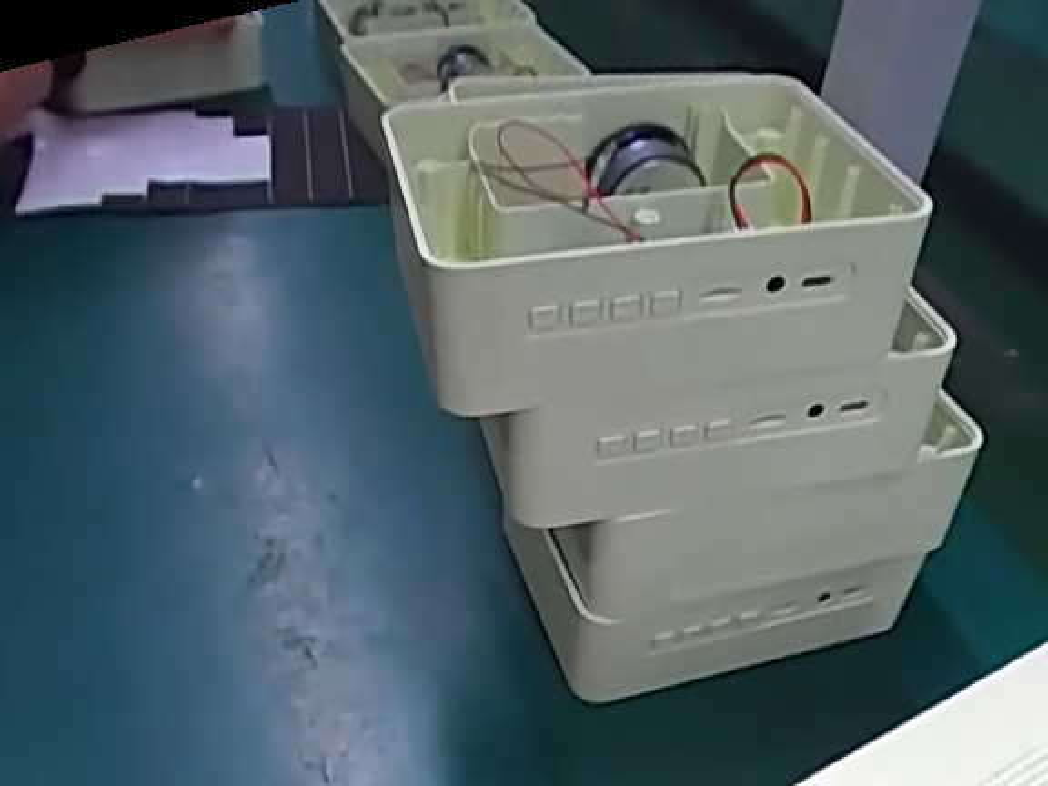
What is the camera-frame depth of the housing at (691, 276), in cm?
33.8
